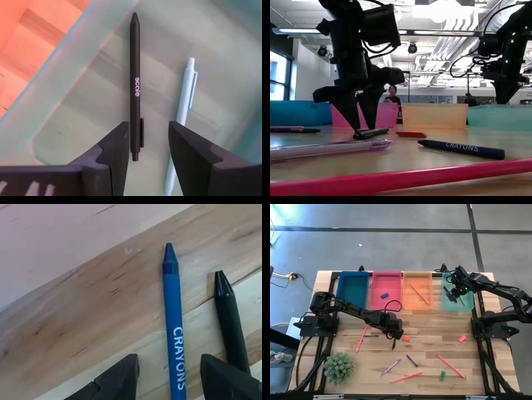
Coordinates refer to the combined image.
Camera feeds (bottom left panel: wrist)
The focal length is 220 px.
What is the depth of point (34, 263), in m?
0.097
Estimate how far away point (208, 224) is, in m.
0.106
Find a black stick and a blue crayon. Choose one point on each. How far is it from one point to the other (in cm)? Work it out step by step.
Black stick: at (228, 314), depth ≈ 10.9 cm
Blue crayon: at (172, 339), depth ≈ 10.8 cm
Gap in the image plane ≈ 3.1 cm
Depth gap = 10.9 − 10.8 = 0.1 cm
Distance = √(gap in the image plane² + depth gap²) = √(3.1² + 0.1²) = 3.1 cm
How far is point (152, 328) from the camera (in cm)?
11.0
